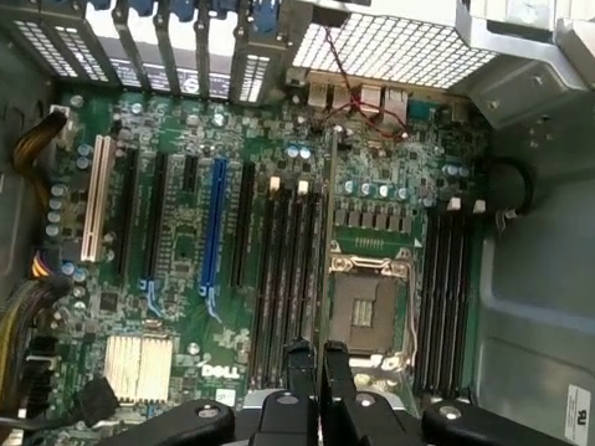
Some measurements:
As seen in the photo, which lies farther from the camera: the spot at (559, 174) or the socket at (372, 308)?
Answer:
The socket at (372, 308), by depth.
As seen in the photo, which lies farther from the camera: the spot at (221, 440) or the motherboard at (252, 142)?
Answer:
The motherboard at (252, 142), by depth.
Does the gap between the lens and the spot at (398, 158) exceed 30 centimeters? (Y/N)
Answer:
Y
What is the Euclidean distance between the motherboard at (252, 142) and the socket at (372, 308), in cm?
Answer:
I get 15.2 centimeters.
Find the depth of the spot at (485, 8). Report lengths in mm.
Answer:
Estimated at 415 millimeters.
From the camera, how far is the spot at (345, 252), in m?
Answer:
Around 0.366 meters.
